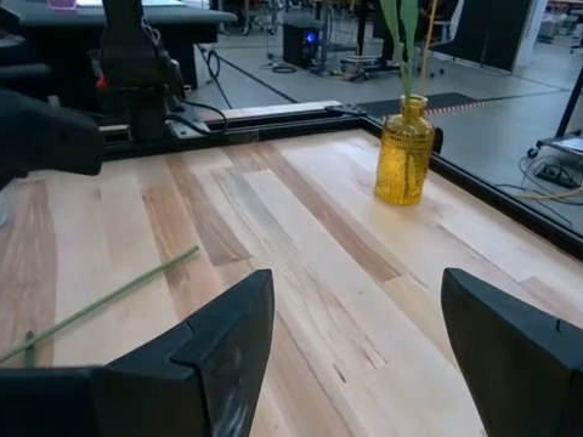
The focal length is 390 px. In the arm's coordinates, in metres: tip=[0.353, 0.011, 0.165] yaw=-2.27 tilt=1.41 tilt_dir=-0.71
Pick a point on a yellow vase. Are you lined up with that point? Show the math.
Yellow vase: pixel (409, 131)
Where the gripper would land if lowered vertically: below the picture
Gap right in the picture ~ 0.096 m
Gap up in the picture ~ 0.374 m
Picture right, in the arm's axes = (cos(yaw), sin(yaw)) = (cos(-2.27), sin(-2.27)) = (-0.644, -0.765)
Picture up, in the arm's axes = (-sin(yaw), cos(yaw)) = (0.765, -0.644)
Move = gap right * picture right + gap up * picture up = 0.096 * (-0.644, -0.765) + 0.374 * (0.765, -0.644) = (0.224, -0.314) m
Target = tip + move = (0.353, 0.011) + (0.224, -0.314) = (0.577, -0.303) m
Length of the move = sqrt(0.224**2 + (-0.314)**2) = 0.386 m
Lined up (within 0.02 m)? 0.386 >= 0.02, so no
